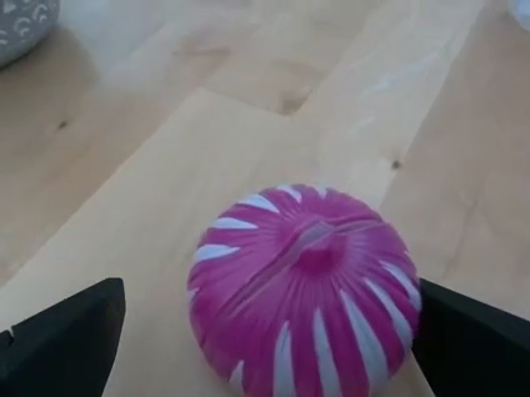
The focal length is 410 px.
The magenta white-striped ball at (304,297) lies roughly 30 millimetres from the fingertips.
